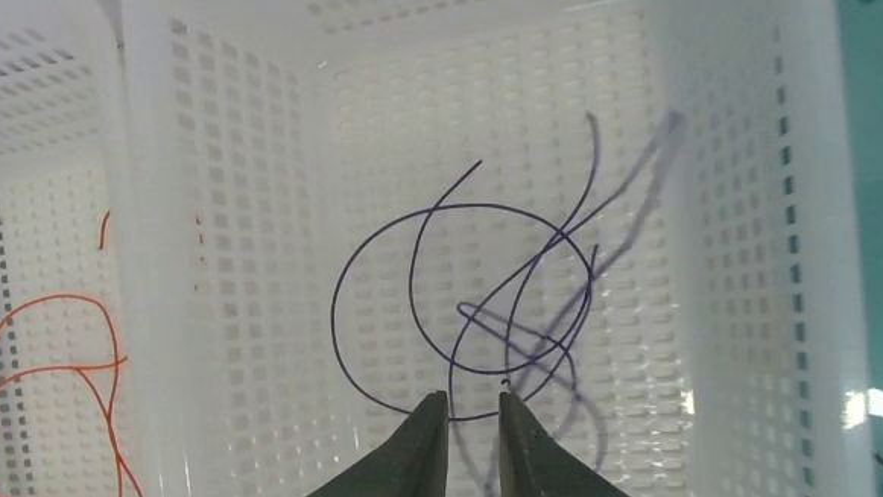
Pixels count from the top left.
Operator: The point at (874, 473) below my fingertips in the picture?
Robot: Yes.
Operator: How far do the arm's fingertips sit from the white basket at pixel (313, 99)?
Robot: 9.9 in.
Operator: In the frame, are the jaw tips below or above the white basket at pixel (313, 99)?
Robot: Below.
